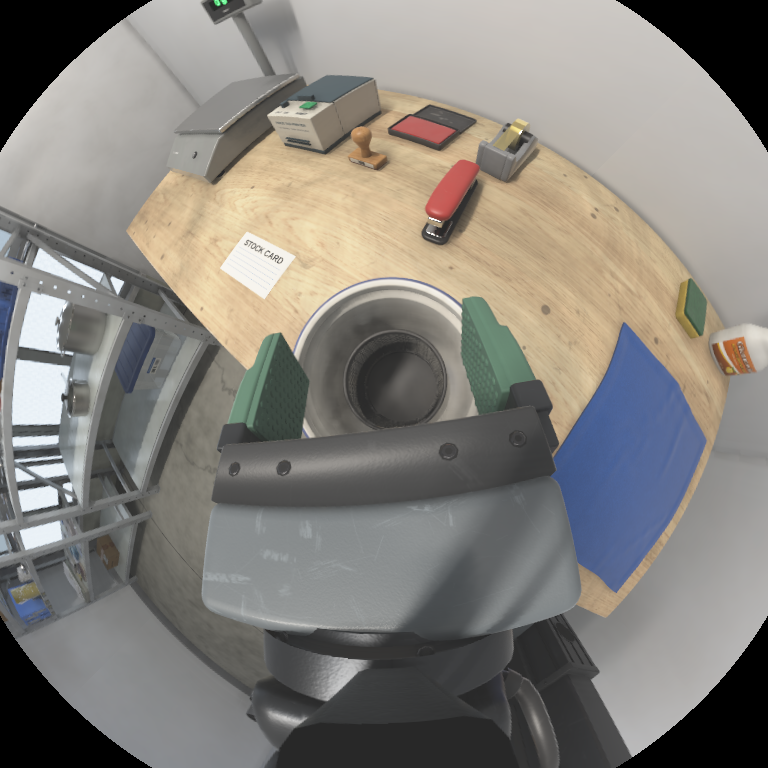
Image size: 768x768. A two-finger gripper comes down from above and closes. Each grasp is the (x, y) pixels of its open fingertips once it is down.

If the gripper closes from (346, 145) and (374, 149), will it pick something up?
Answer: Yes

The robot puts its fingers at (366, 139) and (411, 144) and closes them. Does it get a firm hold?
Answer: No

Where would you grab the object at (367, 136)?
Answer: [[346, 143], [380, 145]]

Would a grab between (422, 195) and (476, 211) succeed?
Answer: Yes

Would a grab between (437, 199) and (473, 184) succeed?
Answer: No

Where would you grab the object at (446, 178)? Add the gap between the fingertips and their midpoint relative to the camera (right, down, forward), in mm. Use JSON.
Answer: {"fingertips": [[430, 187], [476, 206]], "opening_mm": 68, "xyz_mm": [92, -249, 292]}

